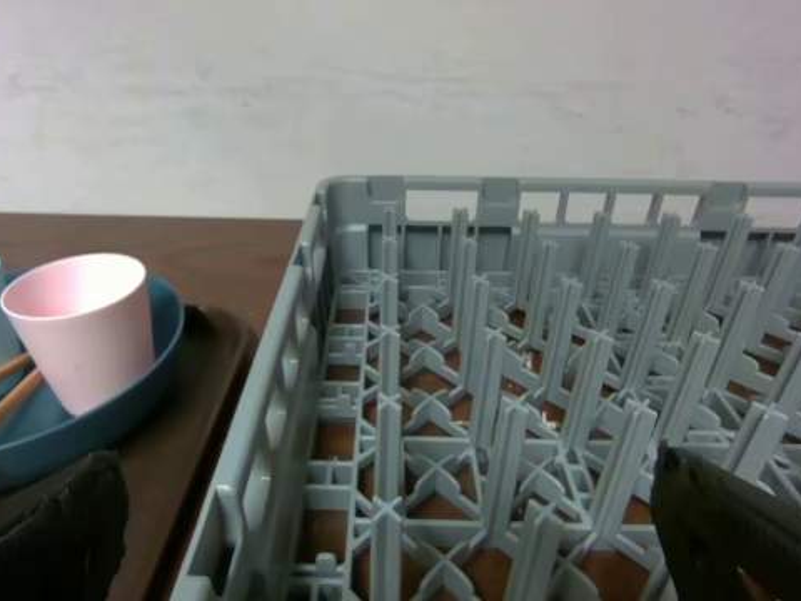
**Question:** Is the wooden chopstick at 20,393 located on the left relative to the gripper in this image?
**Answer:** yep

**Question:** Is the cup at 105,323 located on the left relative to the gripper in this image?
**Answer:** yep

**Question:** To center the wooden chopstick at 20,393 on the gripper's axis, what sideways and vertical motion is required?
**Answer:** 20cm left; 10cm down

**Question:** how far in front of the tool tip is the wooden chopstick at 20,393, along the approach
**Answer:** about 18cm

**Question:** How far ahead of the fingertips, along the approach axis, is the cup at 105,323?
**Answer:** about 19cm

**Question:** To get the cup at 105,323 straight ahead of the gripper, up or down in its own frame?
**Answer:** down

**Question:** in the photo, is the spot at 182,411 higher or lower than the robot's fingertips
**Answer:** higher

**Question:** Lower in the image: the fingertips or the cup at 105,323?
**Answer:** the fingertips

